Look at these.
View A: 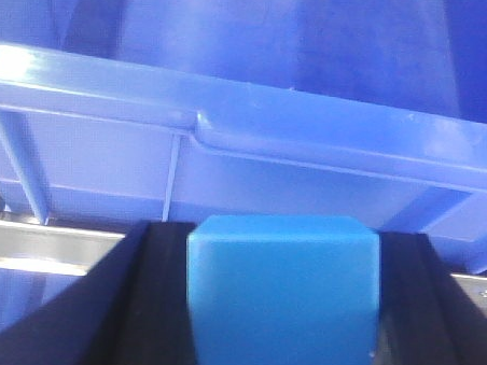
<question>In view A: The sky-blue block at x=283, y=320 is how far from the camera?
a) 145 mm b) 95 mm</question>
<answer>b</answer>
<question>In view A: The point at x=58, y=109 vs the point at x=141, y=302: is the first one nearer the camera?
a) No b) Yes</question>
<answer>a</answer>
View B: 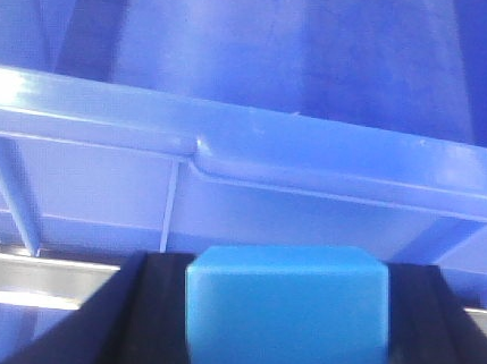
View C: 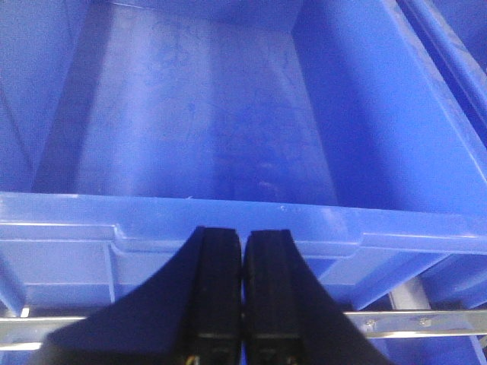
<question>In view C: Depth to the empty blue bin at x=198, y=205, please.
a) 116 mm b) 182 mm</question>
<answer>b</answer>
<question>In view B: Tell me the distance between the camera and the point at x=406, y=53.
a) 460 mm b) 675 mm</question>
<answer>a</answer>
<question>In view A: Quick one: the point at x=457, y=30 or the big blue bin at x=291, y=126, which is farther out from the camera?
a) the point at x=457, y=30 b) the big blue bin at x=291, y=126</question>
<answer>a</answer>
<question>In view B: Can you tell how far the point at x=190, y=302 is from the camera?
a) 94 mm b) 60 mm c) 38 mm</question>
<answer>a</answer>
